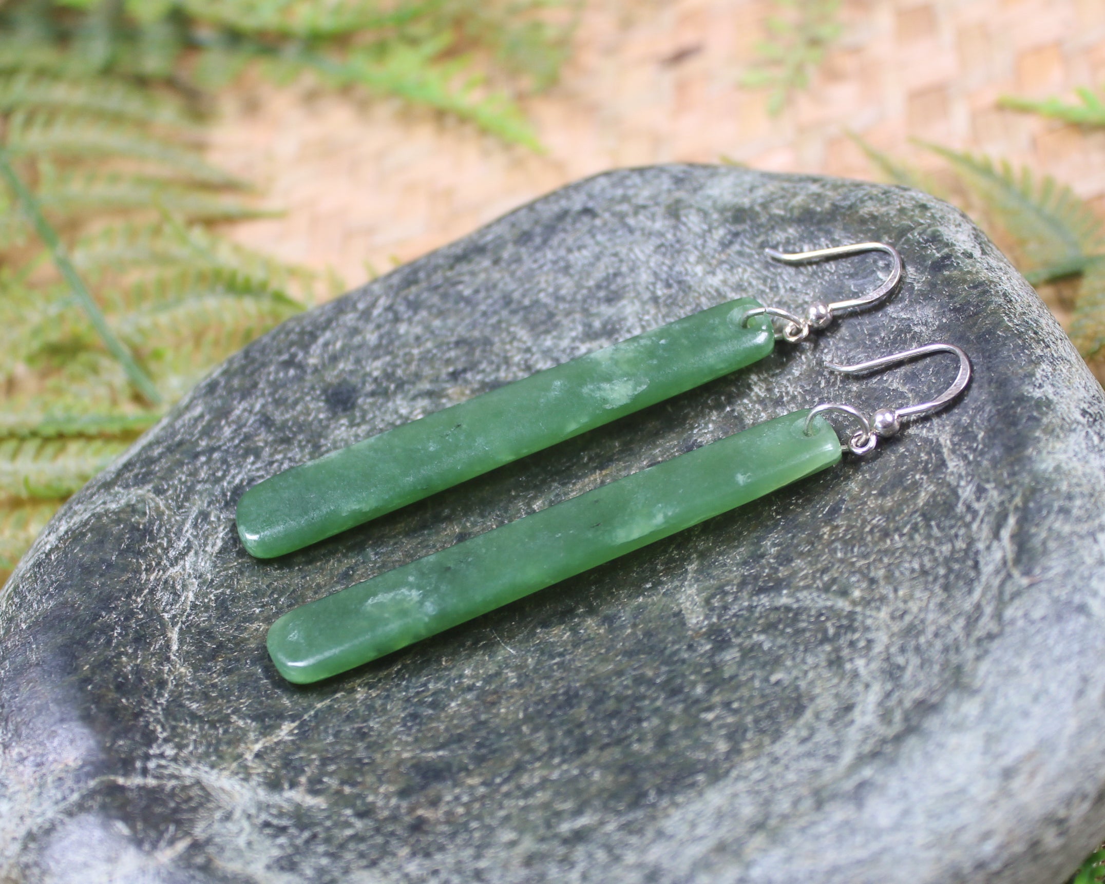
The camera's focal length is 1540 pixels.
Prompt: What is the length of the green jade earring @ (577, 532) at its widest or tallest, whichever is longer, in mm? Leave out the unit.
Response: 76

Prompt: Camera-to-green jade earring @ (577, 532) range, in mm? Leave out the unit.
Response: 155

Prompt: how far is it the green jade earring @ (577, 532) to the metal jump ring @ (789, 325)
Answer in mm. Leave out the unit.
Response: 35

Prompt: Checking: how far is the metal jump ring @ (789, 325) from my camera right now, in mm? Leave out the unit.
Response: 169

